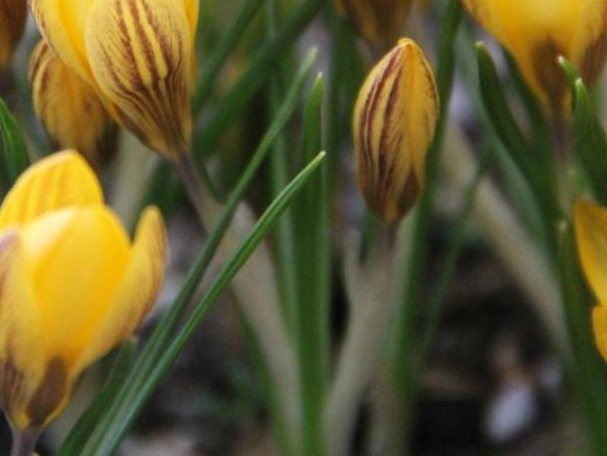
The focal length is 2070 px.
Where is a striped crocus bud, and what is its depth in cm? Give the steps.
Location: (57, 285)
Opposite edges: (16, 429), (90, 167)
Apparent size = √((90 - 16)² + (429 - 167)²) = 272 px
Real size ≈ 3.0 cm
Depth = focal length · real size / apparent size = 2070 · 3.0 / 272 = 22.8 cm
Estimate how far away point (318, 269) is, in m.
0.28
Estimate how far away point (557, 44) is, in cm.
25.6
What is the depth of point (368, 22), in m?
0.27
